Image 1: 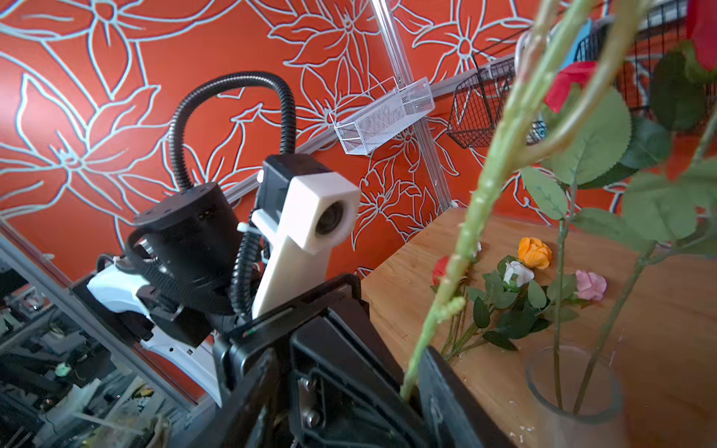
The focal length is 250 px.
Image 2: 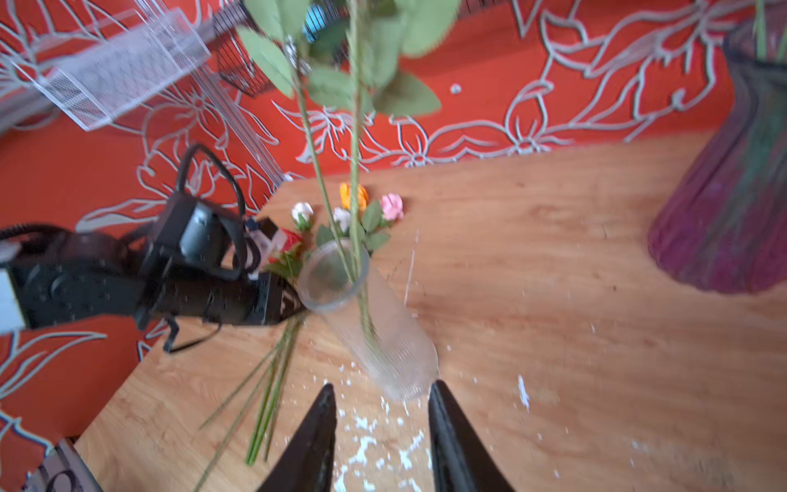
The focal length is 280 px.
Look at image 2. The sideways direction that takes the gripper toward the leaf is left.
